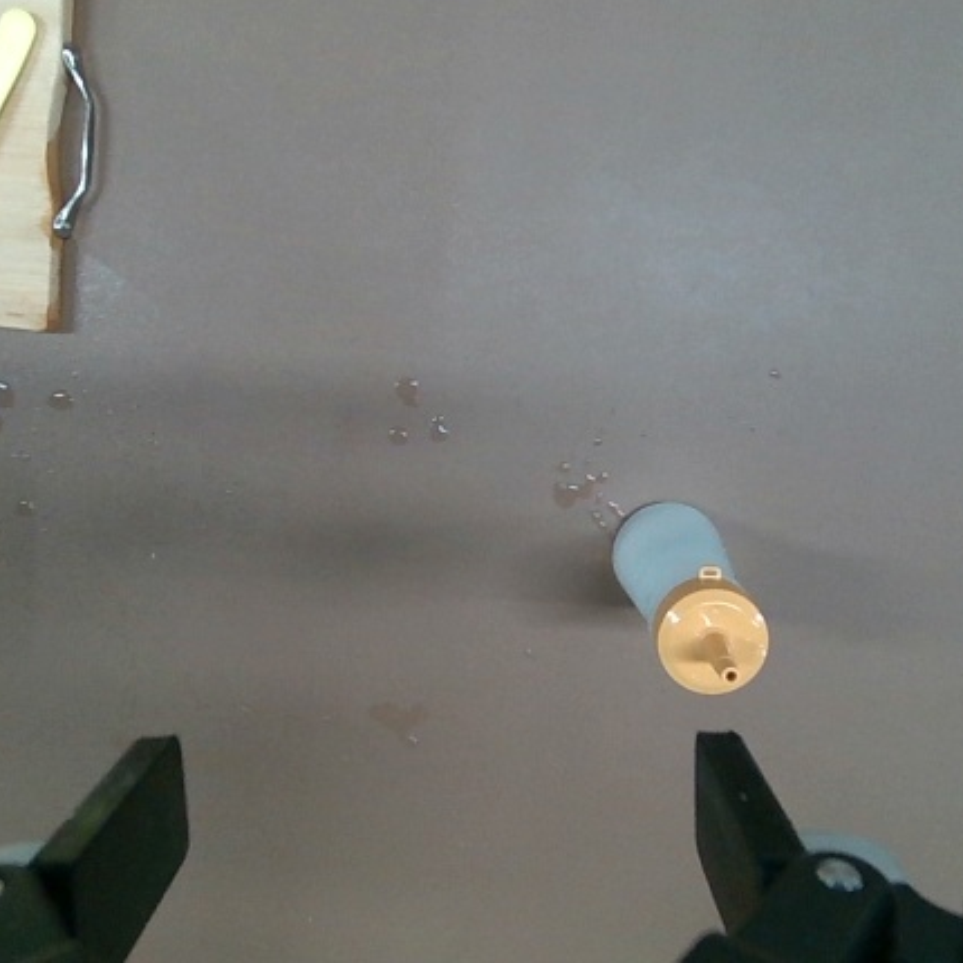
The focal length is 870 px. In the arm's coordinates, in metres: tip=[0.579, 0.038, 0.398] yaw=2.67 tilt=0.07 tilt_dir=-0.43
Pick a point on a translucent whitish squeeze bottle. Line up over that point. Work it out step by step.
Translucent whitish squeeze bottle: pixel (670, 561)
Spot straight below the gripper: (519, 446)
Gap right in the picture ~ 0.085 m
Gap up in the picture ~ -0.049 m
Picture right, in the arm's axes = (cos(yaw), sin(yaw)) = (cos(2.67), sin(2.67)) = (-0.891, 0.454)
Picture up, in the arm's axes = (-sin(yaw), cos(yaw)) = (-0.454, -0.891)
Move = gap right * picture right + gap up * picture up = 0.085 * (-0.891, 0.454) + (-0.049) * (-0.454, -0.891) = (-0.053, 0.082) m
Target = tip + move = (0.579, 0.038) + (-0.053, 0.082) = (0.526, 0.120) m
Distance to move = sqrt((-0.053)**2 + 0.082**2) = 0.098 m
Lined up already (within 0.02 m)? 0.098 >= 0.02, so no
